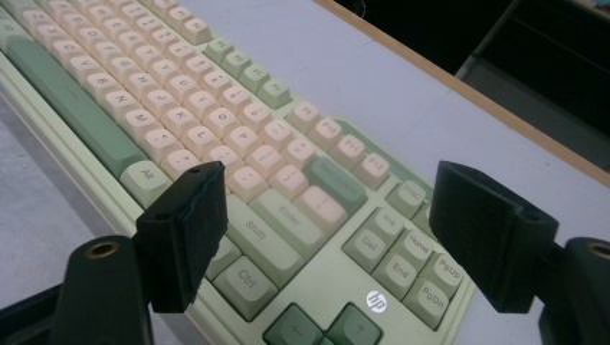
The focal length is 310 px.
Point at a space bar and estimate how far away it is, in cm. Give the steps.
Location: (108, 143)
Edges: (61, 116), (85, 93)
Size in pixels = √((85 − 61)² + (116 − 93)²) = 33 px
Actual size ≈ 1.7 cm
Distance from the camera = focal length × actual size / size in pixels = 310 × 1.7 / 33 = 16.0 cm
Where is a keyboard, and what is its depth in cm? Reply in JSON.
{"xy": [144, 99], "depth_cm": 18.4}
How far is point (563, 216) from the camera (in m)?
0.282
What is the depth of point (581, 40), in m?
1.211
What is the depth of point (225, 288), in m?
0.132
